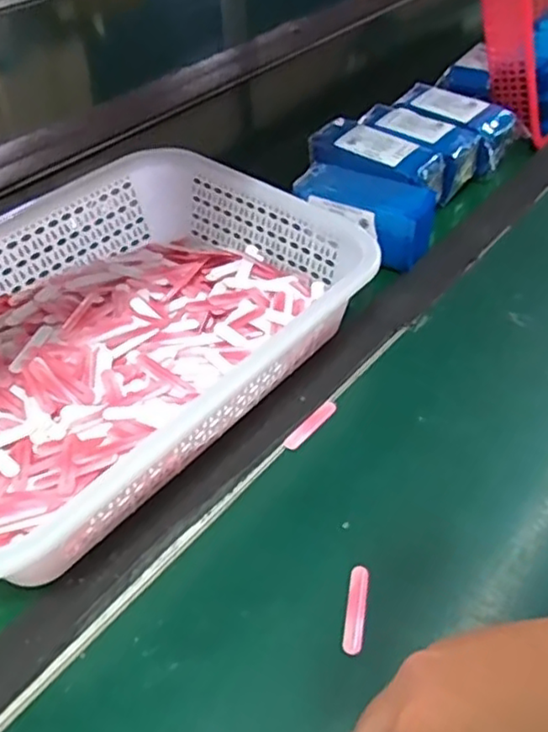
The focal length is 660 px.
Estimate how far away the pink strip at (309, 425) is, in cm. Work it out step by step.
Edges: (286, 449), (334, 402)
Real span ~ 4.8 cm
Apparent span = sqrt((334 - 286)**2 + (449 - 402)**2) = 67 px
Depth = focal length * real span / apparent span = 660 * 4.8 / 67 = 47.3 cm
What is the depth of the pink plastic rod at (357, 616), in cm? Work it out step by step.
Edges: (361, 565), (350, 656)
Real span ~ 5.3 cm
Apparent span = sqrt((361 - 350)**2 + (656 - 565)**2) = 92 px
Depth = focal length * real span / apparent span = 660 * 5.3 / 92 = 38.0 cm
